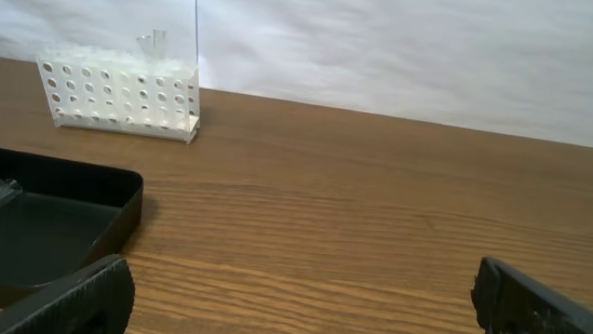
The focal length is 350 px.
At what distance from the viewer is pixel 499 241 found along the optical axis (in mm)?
382

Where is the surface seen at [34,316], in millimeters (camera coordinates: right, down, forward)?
(-50, 28, 67)

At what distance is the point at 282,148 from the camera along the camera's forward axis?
48.6 cm

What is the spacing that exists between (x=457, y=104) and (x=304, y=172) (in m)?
0.334

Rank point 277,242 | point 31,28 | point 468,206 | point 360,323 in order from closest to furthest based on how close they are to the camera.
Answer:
point 360,323 < point 277,242 < point 468,206 < point 31,28

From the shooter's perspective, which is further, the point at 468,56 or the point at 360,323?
the point at 468,56

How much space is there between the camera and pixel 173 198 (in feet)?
1.228

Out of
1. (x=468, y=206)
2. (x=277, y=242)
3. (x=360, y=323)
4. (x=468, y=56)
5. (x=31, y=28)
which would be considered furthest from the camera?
(x=31, y=28)

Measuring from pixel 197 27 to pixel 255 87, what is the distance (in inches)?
5.20

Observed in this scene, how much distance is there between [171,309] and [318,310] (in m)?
0.113

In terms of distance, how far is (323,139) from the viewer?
1.712 ft

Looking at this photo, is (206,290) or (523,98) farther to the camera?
(523,98)

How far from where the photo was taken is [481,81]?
1.901ft

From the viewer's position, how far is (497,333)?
0.280 feet

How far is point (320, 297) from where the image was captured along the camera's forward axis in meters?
0.292

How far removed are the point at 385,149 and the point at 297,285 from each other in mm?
289

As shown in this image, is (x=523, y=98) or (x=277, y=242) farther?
(x=523, y=98)

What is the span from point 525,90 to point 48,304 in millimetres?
686

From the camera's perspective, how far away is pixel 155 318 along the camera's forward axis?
259mm

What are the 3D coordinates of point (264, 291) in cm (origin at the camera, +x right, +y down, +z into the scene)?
(-2.7, 10.2, 29.1)

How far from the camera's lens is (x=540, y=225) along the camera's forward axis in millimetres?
416

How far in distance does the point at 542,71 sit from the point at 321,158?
0.400 meters

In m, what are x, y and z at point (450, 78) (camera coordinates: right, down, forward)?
(0.256, -0.147, 0.582)
